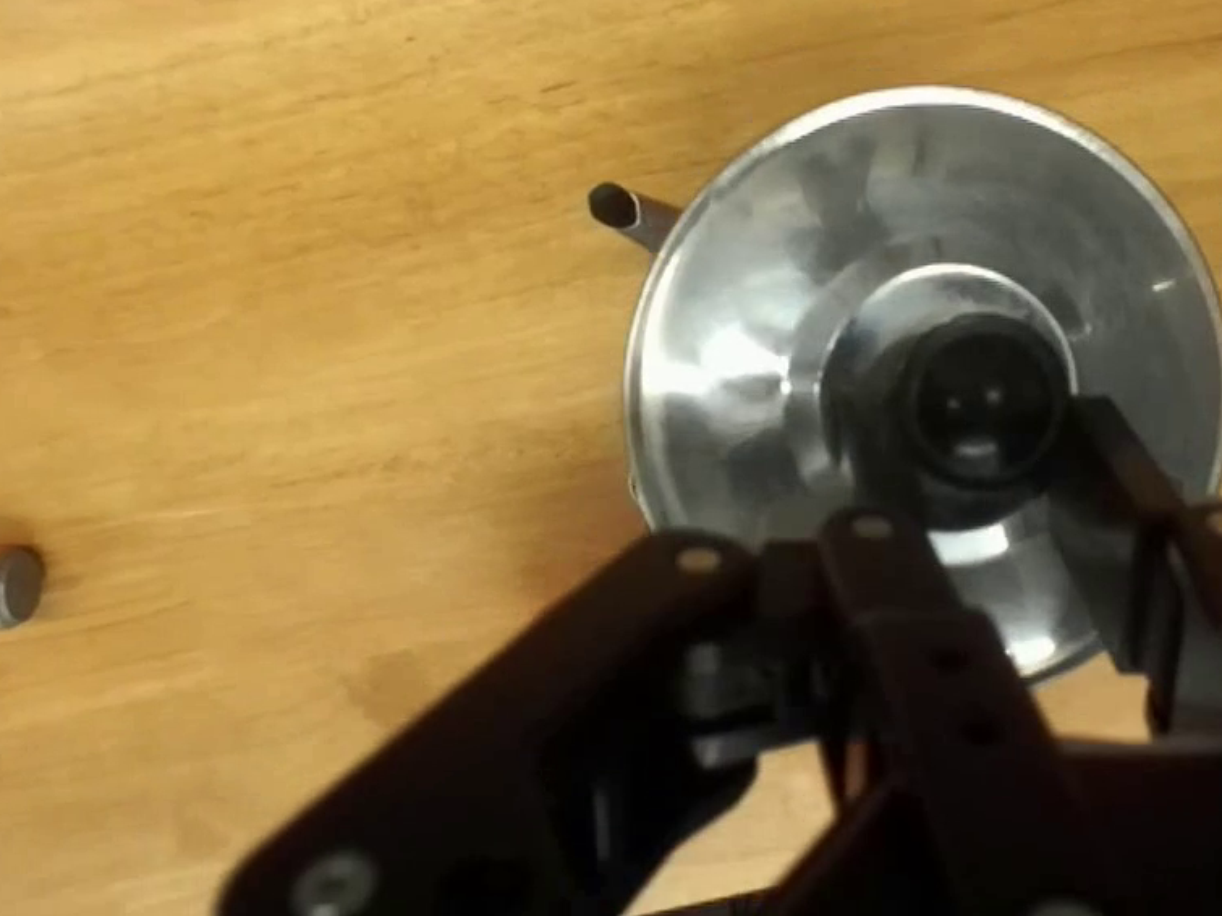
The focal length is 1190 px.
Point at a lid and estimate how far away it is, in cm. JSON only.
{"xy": [933, 207], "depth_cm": 18.7}
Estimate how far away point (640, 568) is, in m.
0.116
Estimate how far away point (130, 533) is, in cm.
42.5
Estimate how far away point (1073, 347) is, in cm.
19.1
